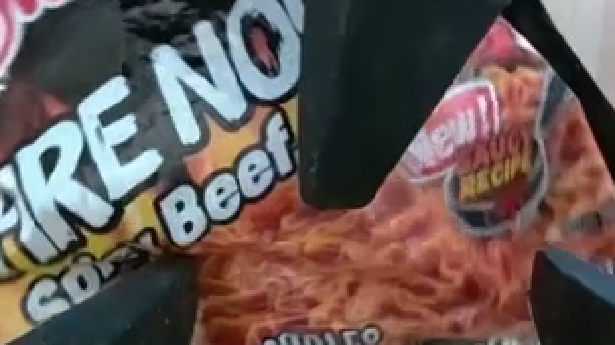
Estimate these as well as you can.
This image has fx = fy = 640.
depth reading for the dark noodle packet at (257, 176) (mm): 103
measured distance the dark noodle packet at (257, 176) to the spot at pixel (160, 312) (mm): 27
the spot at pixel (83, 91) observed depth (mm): 101
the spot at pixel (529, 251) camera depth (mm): 118
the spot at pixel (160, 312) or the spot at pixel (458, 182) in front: spot at pixel (160, 312)
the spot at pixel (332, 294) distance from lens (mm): 111
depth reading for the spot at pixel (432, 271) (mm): 113
